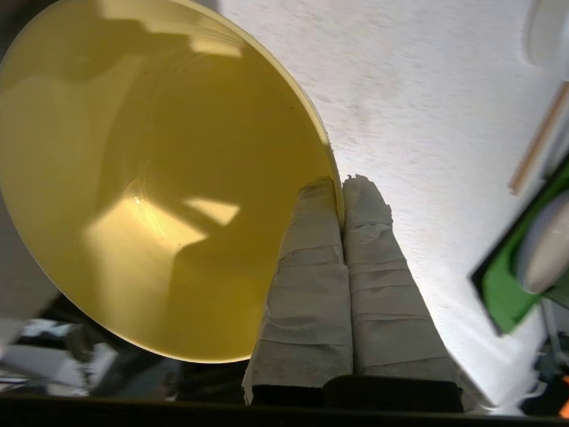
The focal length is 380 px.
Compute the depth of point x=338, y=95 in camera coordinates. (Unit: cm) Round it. ~32 centimetres
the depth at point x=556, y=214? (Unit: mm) ~549 millimetres
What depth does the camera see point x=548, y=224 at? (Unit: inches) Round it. ~22 inches
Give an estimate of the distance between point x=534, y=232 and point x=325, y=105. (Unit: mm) ~438 millimetres
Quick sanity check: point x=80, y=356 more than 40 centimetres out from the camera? no
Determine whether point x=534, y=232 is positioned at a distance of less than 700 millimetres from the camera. yes
